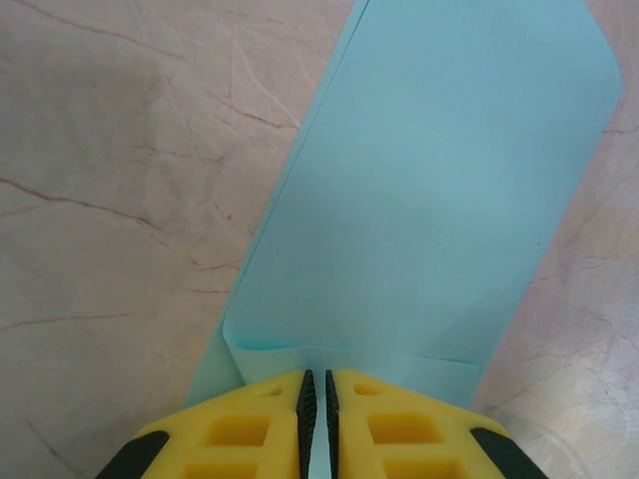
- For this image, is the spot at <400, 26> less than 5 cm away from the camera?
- No.
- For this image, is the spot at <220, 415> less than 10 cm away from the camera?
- Yes.
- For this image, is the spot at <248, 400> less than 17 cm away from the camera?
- Yes.
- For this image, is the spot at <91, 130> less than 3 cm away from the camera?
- No.
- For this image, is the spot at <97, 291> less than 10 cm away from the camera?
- Yes.
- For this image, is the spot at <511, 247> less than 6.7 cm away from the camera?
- No.
